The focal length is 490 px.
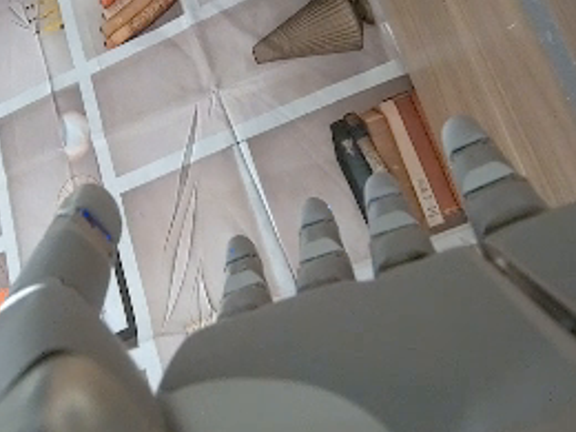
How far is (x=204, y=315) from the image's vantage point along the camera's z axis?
49.7 cm

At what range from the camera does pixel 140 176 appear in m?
0.529

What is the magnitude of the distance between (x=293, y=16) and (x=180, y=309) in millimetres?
317

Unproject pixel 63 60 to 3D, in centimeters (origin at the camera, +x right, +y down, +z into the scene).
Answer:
(-28.2, -17.8, 56.7)

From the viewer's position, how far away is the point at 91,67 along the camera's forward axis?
560mm

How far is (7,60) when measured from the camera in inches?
22.75

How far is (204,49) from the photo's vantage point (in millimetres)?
545

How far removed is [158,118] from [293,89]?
0.509 ft

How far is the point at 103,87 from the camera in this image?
55.4 cm

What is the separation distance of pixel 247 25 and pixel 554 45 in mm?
358

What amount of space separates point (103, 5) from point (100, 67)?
8.0 cm

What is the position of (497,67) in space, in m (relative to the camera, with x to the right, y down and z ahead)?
(0.132, -0.089, 0.330)

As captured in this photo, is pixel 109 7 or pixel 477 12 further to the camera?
pixel 109 7

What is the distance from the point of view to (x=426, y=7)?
41.0 centimetres

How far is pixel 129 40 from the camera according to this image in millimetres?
559

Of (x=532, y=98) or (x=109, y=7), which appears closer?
(x=532, y=98)

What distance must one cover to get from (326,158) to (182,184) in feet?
0.510

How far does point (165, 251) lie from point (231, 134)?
13.6 centimetres

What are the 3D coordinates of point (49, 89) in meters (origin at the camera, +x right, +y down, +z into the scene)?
(-0.296, -0.144, 0.563)

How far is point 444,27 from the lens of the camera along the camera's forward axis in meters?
0.388
